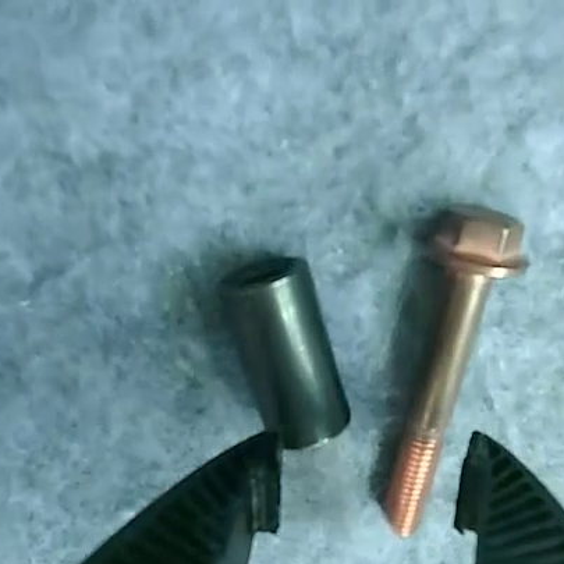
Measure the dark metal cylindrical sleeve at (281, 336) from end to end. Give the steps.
Real size ≈ 3.7 cm
Opposite edges: (259, 262), (314, 443)
Apparent size = √((314 − 259)² + (443 − 262)²) = 189 px
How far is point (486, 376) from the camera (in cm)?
13.9
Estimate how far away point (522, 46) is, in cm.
11.7
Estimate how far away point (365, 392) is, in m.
0.137
